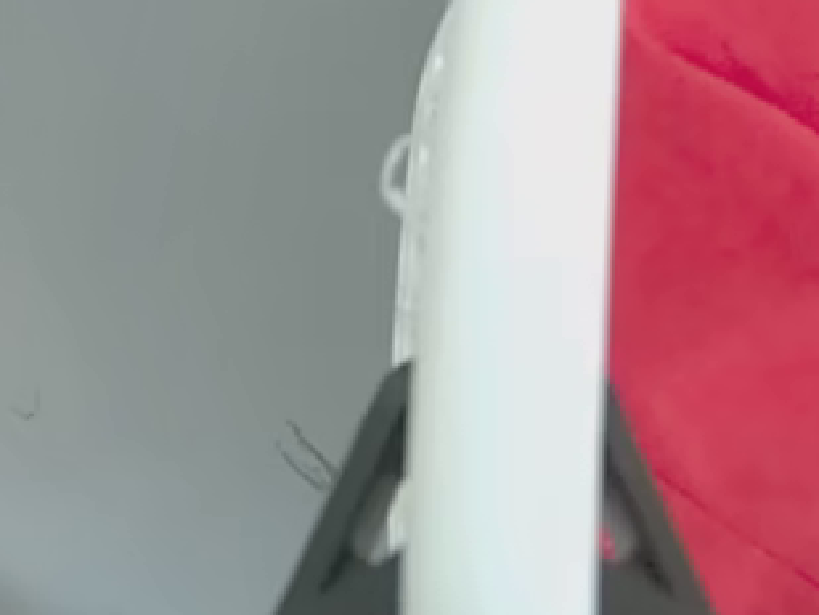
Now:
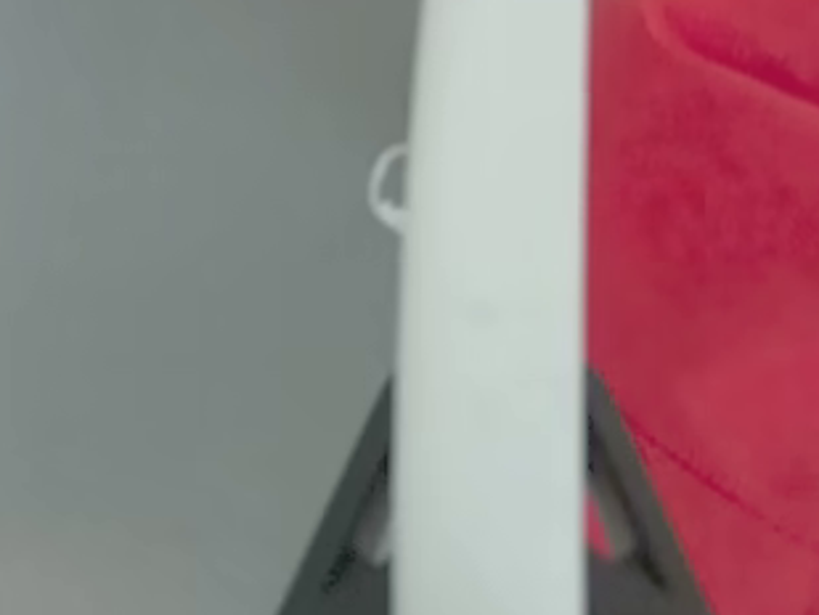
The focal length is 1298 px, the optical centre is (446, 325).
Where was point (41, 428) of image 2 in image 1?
out of view
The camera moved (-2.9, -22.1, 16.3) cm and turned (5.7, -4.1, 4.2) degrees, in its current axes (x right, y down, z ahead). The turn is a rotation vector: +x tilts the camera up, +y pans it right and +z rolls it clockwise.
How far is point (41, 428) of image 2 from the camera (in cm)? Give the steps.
Same point in image 1: out of view, so can't triangulate
Depth by eye ~ 20.7 cm
